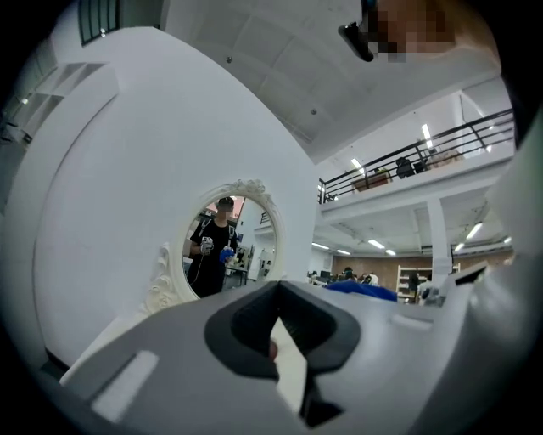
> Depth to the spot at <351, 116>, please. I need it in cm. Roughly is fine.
Approximately 295cm
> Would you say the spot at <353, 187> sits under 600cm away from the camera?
Yep
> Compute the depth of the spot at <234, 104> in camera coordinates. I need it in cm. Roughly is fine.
Approximately 72cm
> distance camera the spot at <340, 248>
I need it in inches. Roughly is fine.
Approximately 183in
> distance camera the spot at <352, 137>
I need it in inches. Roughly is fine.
Approximately 121in
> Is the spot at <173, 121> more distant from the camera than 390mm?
Yep
